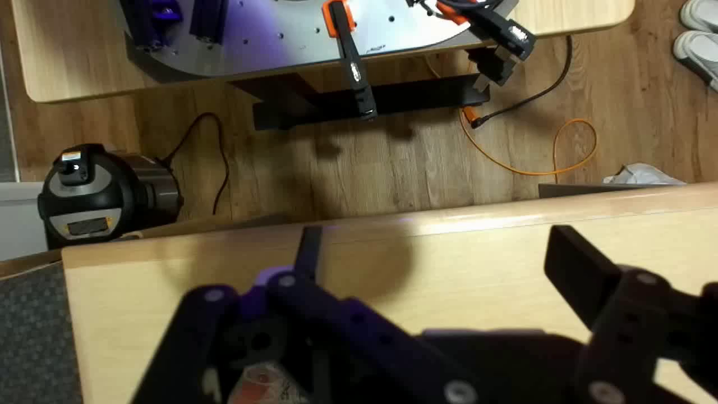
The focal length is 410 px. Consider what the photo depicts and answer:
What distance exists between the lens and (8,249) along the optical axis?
1.155 meters

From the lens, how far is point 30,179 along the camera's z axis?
138.4 cm

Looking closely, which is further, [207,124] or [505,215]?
[207,124]

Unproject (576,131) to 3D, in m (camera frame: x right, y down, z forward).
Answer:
(0.631, -0.212, 1.208)

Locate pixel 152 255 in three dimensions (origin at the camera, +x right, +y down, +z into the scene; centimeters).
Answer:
(-25.7, 6.4, 50.8)

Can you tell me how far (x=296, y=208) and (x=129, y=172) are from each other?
0.471 m

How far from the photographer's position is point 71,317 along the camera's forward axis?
0.523 m

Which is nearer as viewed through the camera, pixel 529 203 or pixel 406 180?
pixel 529 203

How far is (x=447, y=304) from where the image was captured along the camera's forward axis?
18.69 inches

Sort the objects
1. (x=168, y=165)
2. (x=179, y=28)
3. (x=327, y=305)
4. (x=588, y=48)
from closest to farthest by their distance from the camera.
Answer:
(x=327, y=305), (x=179, y=28), (x=588, y=48), (x=168, y=165)

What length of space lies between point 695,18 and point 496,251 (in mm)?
1157

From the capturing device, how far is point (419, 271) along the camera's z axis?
0.475m

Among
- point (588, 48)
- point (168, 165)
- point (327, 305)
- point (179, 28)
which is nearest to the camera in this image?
point (327, 305)

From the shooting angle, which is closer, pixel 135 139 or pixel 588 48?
pixel 588 48

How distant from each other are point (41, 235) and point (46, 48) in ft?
3.368

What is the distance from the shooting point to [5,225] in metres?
1.157

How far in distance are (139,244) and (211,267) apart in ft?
0.320

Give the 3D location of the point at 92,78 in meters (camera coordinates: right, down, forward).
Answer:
(-0.311, -0.145, 0.478)

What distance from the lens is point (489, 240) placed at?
0.465 meters

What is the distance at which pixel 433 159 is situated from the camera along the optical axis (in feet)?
4.097

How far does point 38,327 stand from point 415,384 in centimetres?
106.3

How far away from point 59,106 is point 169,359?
1620mm

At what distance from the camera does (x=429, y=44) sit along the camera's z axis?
0.438 metres
